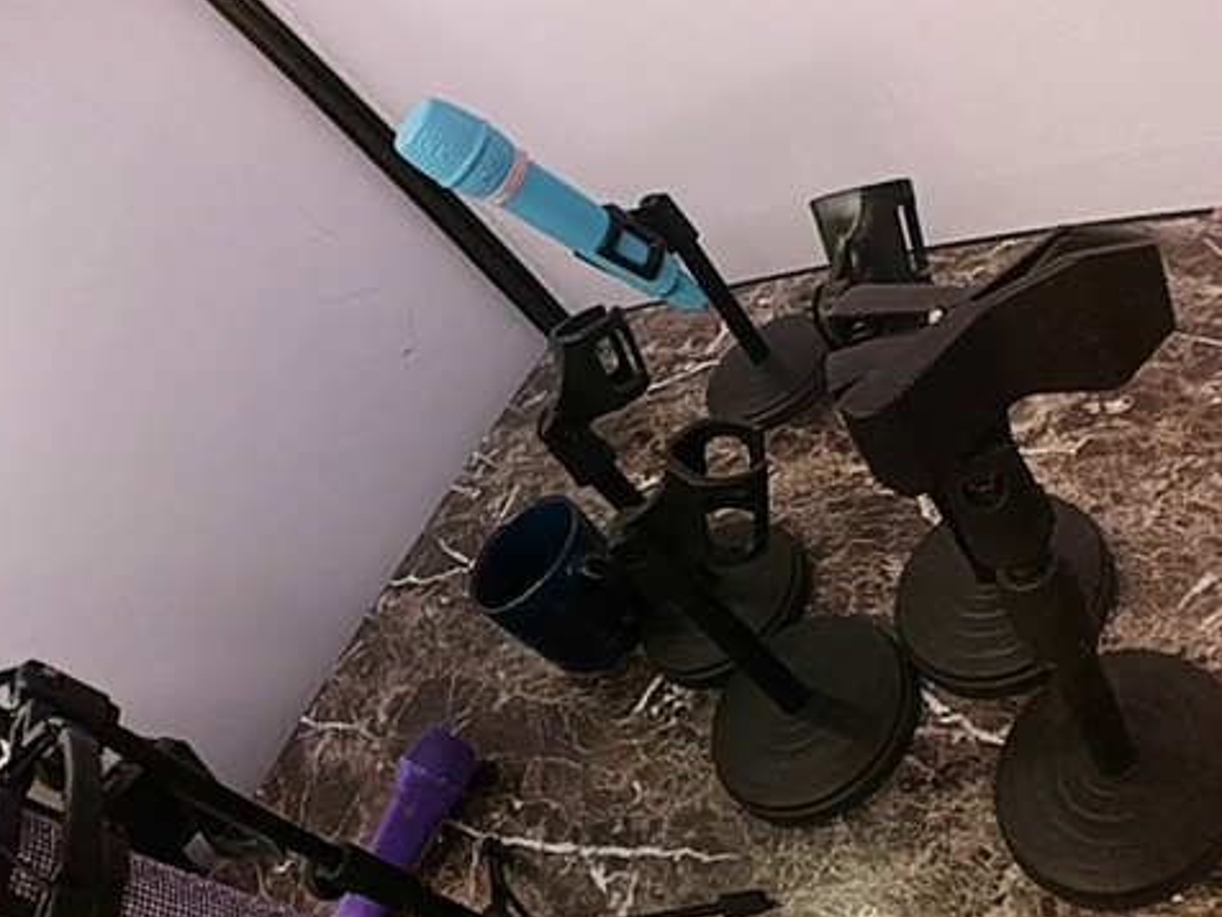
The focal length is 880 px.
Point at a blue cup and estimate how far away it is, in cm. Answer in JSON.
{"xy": [550, 586], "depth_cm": 50.9}
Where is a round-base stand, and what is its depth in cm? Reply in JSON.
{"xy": [1107, 843], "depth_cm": 28.1}
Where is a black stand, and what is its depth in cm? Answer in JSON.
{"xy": [822, 702], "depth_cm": 40.8}
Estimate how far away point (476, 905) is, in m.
0.51
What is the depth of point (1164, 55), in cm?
38.9
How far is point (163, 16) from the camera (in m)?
0.70
